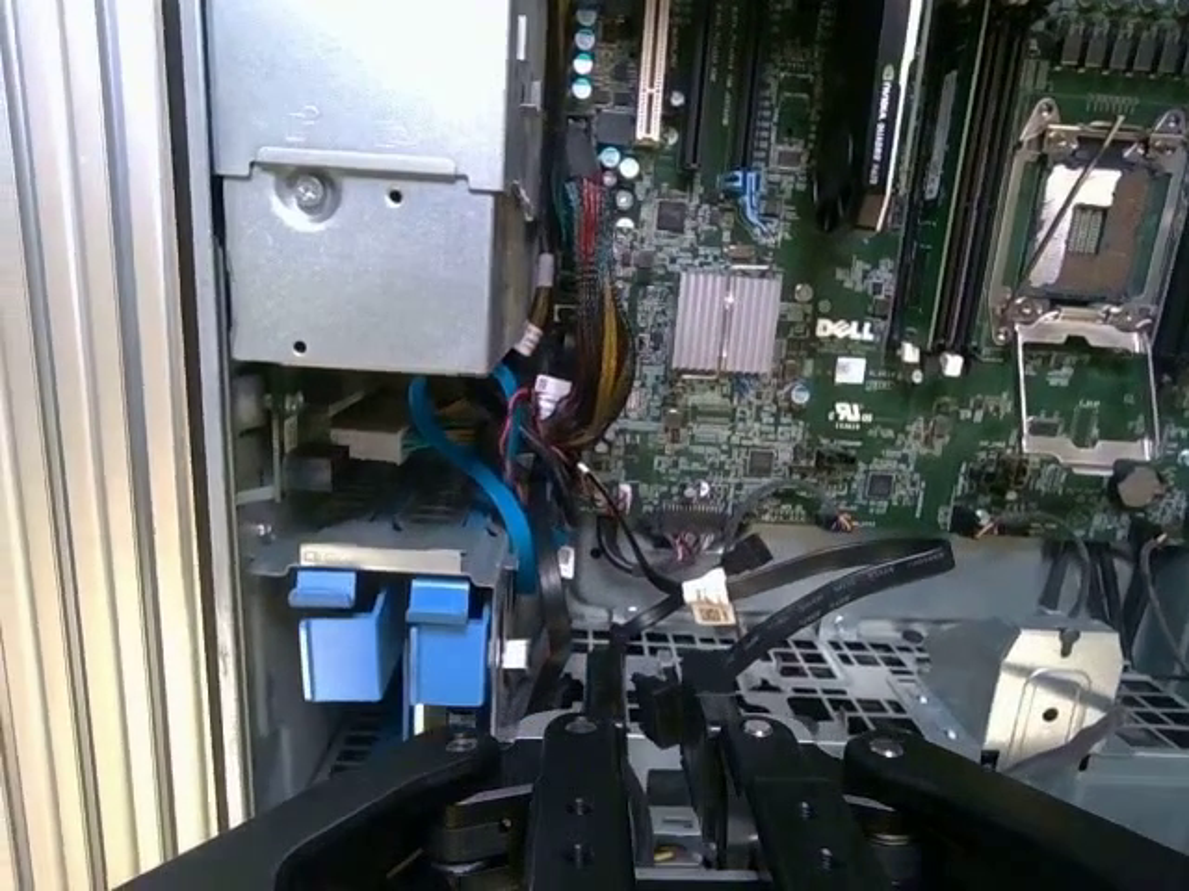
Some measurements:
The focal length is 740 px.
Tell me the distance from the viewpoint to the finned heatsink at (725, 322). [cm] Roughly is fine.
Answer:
31 centimetres.
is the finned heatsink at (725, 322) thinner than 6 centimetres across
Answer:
Yes.
